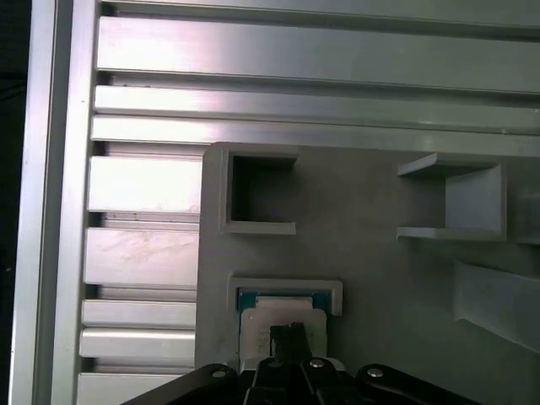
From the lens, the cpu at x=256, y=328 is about 16.2cm away.
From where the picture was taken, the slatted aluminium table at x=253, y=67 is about 19.1cm away.
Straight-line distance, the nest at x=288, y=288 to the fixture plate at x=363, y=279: 4.4cm.
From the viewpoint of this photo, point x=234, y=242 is 18.0cm away.
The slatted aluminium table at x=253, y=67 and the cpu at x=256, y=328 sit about 14.1cm from each other.
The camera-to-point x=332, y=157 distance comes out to 18.5cm.
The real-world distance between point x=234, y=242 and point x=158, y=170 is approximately 5.9cm.
